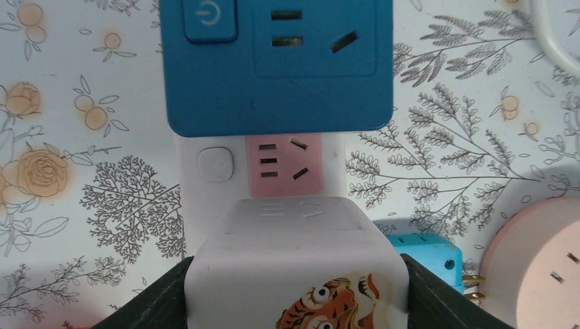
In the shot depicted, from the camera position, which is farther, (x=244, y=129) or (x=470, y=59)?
(x=470, y=59)

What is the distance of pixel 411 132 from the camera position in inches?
6.61

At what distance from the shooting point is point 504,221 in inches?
6.93

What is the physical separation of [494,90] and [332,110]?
5.58 inches

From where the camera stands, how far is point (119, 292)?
0.17 meters

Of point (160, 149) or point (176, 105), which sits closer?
point (176, 105)

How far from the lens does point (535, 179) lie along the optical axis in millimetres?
174

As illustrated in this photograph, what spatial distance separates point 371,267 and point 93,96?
0.543 ft

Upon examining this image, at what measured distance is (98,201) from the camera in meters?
0.16

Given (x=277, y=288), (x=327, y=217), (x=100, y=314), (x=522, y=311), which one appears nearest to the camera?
(x=277, y=288)

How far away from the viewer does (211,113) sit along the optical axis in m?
0.08

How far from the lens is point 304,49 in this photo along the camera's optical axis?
0.07 meters

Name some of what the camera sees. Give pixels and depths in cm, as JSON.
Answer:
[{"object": "white power strip", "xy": [213, 165], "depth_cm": 13.4}]

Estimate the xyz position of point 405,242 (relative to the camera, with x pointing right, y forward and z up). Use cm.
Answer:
(6.3, 16.2, -4.3)

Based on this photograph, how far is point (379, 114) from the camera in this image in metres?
0.08

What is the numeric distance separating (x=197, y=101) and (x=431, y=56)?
142 millimetres

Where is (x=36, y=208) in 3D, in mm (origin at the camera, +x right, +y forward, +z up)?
(-142, 163, -25)

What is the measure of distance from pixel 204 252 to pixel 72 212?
5.32 inches
